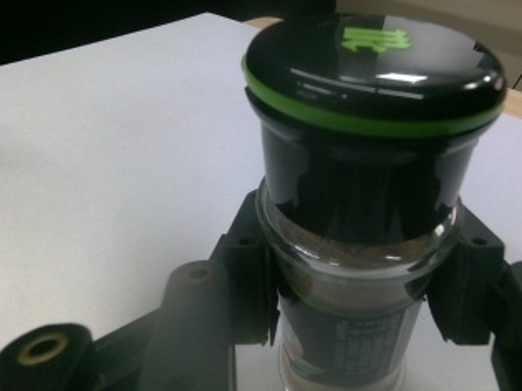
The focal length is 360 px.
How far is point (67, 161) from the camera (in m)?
0.223
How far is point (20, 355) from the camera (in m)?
0.051
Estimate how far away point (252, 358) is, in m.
0.133
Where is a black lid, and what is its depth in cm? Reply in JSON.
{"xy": [367, 75], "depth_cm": 4.0}
